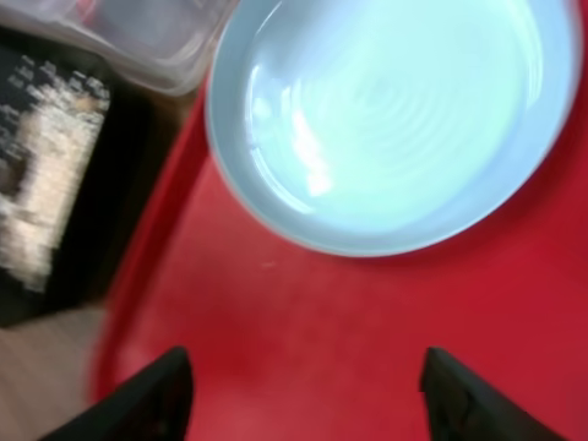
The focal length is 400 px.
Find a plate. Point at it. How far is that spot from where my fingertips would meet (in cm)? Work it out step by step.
Where the fingertips would meet: pixel (306, 365), depth ≈ 9.5 cm
Plate: pixel (388, 103), depth ≈ 21.4 cm
Forward = object depth − fingertip depth = 21.4 − 9.5 = 11.9 cm
Right of the fingertips ≈ 4.4 cm
Down from the fingertips ≈ -9.7 cm
Straight-line distance = √(forward² + right² + down²) = √(11.9² + 4.4² + (-9.7)²) = 16.0 cm
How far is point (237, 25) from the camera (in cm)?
23.7
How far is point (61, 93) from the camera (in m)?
0.306
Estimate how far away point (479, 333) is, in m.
0.189
